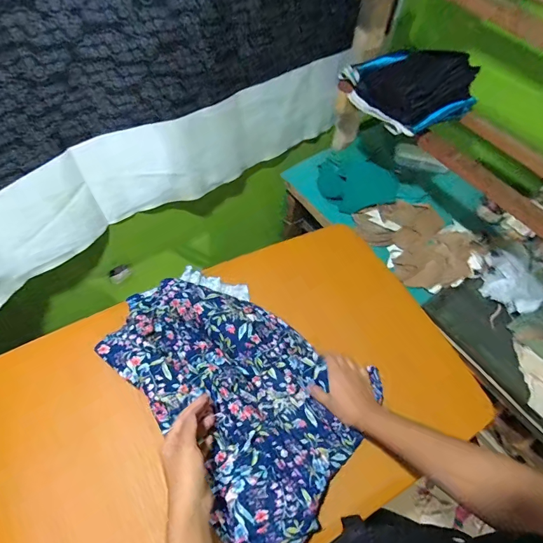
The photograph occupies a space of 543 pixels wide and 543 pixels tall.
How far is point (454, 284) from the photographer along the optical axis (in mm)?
861

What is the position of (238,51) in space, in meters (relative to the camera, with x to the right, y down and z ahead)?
(-0.068, -0.447, 0.757)

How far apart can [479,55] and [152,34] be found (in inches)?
30.31

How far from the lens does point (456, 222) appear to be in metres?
0.965

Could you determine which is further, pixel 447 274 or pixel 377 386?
pixel 447 274

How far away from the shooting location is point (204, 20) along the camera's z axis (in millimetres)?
662

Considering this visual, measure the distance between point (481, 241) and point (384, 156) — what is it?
1.166 feet

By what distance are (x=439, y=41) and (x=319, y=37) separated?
0.365m

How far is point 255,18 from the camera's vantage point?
0.729m

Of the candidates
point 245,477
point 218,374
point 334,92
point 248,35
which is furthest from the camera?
point 334,92

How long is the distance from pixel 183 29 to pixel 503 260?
2.724ft

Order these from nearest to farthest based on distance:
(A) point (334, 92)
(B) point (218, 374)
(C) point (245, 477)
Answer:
(C) point (245, 477) < (B) point (218, 374) < (A) point (334, 92)

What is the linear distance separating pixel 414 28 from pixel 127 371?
3.721 ft

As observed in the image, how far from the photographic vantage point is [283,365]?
609 millimetres

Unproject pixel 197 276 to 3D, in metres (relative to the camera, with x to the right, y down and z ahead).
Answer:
(-0.145, 0.009, 0.729)

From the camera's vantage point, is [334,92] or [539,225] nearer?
[539,225]

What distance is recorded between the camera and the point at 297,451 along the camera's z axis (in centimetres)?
52.4

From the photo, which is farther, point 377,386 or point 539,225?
point 539,225

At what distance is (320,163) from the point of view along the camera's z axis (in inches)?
41.36

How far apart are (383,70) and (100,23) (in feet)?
1.764

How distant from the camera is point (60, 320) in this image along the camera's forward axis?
99.8 cm

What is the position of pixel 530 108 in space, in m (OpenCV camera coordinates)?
(0.638, -0.401, 0.919)

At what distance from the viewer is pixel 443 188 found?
1019 mm
